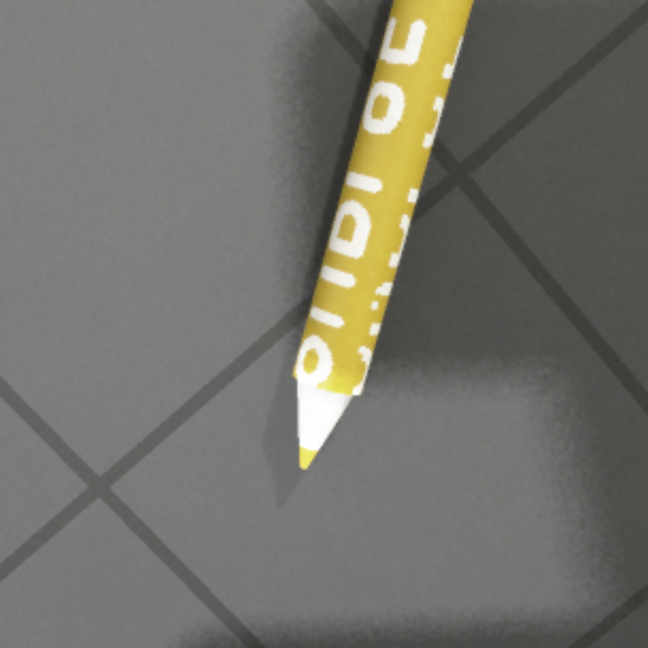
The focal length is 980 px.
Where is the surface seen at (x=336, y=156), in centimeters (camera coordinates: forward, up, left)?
(11.0, 1.9, -0.1)

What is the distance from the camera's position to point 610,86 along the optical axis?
11.1 centimetres

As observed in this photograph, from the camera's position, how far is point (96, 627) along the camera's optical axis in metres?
0.118

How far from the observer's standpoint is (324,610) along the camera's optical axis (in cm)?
12.0

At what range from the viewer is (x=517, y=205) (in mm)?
113

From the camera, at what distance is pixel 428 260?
0.113m

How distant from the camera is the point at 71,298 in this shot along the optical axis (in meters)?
0.111

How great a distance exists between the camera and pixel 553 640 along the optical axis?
12.3cm

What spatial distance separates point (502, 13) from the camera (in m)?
0.109
